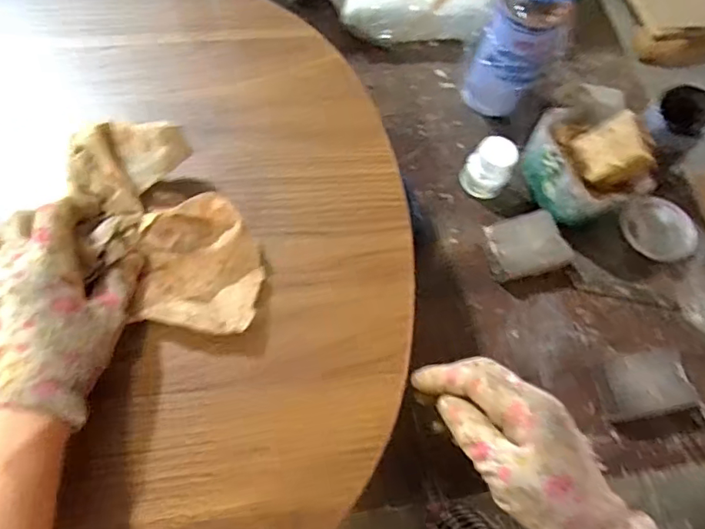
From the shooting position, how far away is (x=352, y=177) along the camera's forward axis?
0.41 meters

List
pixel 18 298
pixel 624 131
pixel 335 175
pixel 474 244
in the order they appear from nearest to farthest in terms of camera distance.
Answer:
pixel 18 298 → pixel 335 175 → pixel 624 131 → pixel 474 244

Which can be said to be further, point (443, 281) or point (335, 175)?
point (443, 281)

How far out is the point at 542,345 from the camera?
1.615 feet

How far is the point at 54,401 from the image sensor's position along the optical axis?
0.909 ft

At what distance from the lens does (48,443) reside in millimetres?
272

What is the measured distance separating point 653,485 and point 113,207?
1319 mm

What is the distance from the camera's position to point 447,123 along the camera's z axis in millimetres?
583

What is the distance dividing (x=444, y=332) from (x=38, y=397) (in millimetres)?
339

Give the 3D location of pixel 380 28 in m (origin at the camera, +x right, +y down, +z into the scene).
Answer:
(0.029, -0.255, 0.586)

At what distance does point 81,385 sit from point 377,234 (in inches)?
8.72

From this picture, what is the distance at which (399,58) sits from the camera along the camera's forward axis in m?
0.61

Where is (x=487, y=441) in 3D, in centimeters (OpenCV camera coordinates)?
(7.8, 10.5, 32.3)

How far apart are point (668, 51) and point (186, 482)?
184.4 centimetres

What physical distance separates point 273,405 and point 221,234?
4.70 inches

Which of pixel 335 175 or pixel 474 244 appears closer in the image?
pixel 335 175

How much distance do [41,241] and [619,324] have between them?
47.6cm

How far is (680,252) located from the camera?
0.54 metres

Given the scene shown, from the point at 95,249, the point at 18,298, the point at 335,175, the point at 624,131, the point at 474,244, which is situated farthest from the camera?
the point at 474,244

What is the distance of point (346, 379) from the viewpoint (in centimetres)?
35.6

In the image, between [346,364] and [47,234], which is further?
[346,364]

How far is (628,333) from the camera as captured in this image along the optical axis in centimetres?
50.5

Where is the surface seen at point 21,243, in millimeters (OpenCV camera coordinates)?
(-199, -13, 306)
